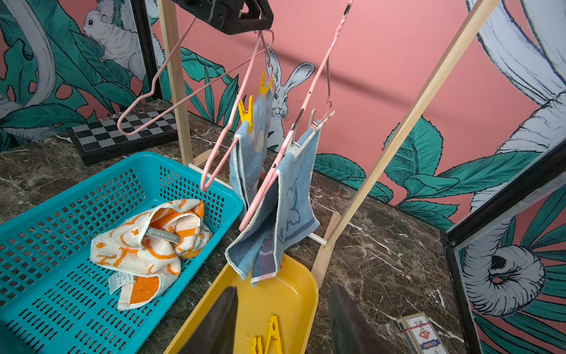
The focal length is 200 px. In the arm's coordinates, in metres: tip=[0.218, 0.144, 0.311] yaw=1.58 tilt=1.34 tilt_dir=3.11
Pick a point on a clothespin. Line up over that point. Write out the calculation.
Clothespin: at (244, 118)
Spot straight below the gripper: below the image
Offset right in the image ≈ -0.052 m
Offset up in the image ≈ 0.250 m
Image right, in the arm's axes = (cos(yaw), sin(yaw)) = (cos(1.58), sin(1.58)) = (-0.009, 1.000)
Image up, in the arm's axes = (-sin(yaw), cos(yaw)) = (-1.000, -0.009)
Move = offset right * image right + offset up * image up = -0.052 * (-0.009, 1.000) + 0.250 * (-1.000, -0.009) = (-0.250, -0.054) m
New position = tip + move = (0.218, 0.144) + (-0.250, -0.054) = (-0.032, 0.090) m
Distance to move = sqrt((-0.250)^2 + (-0.054)^2) = 0.256 m
Lined up to begin with (within 0.02 m)? 0.256 >= 0.02, so no
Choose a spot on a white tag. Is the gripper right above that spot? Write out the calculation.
White tag: at (121, 278)
Spot straight below the gripper: below the image
Offset right in the image ≈ -0.223 m
Offset up in the image ≈ 0.116 m
Image right, in the arm's axes = (cos(yaw), sin(yaw)) = (cos(1.58), sin(1.58)) = (-0.009, 1.000)
Image up, in the arm's axes = (-sin(yaw), cos(yaw)) = (-1.000, -0.009)
Move = offset right * image right + offset up * image up = -0.223 * (-0.009, 1.000) + 0.116 * (-1.000, -0.009) = (-0.114, -0.224) m
New position = tip + move = (0.218, 0.144) + (-0.114, -0.224) = (0.104, -0.080) m
Distance to move = sqrt((-0.114)^2 + (-0.224)^2) = 0.251 m
Lined up (within 0.02 m)? 0.251 >= 0.02, so no
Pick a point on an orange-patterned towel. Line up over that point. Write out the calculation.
Orange-patterned towel: at (126, 251)
Spot straight below the gripper: below the image
Offset right in the image ≈ -0.229 m
Offset up in the image ≈ 0.152 m
Image right, in the arm's axes = (cos(yaw), sin(yaw)) = (cos(1.58), sin(1.58)) = (-0.009, 1.000)
Image up, in the arm's axes = (-sin(yaw), cos(yaw)) = (-1.000, -0.009)
Move = offset right * image right + offset up * image up = -0.229 * (-0.009, 1.000) + 0.152 * (-1.000, -0.009) = (-0.150, -0.230) m
New position = tip + move = (0.218, 0.144) + (-0.150, -0.230) = (0.068, -0.086) m
Distance to move = sqrt((-0.150)^2 + (-0.230)^2) = 0.275 m
Lined up to begin with (within 0.02 m)? 0.275 >= 0.02, so no
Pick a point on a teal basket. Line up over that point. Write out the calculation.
Teal basket: at (59, 312)
Spot straight below the gripper: below the image
Offset right in the image ≈ -0.283 m
Offset up in the image ≈ 0.066 m
Image right, in the arm's axes = (cos(yaw), sin(yaw)) = (cos(1.58), sin(1.58)) = (-0.009, 1.000)
Image up, in the arm's axes = (-sin(yaw), cos(yaw)) = (-1.000, -0.009)
Move = offset right * image right + offset up * image up = -0.283 * (-0.009, 1.000) + 0.066 * (-1.000, -0.009) = (-0.063, -0.284) m
New position = tip + move = (0.218, 0.144) + (-0.063, -0.284) = (0.155, -0.140) m
Distance to move = sqrt((-0.063)^2 + (-0.284)^2) = 0.291 m
Lined up to begin with (within 0.02 m)? 0.291 >= 0.02, so no
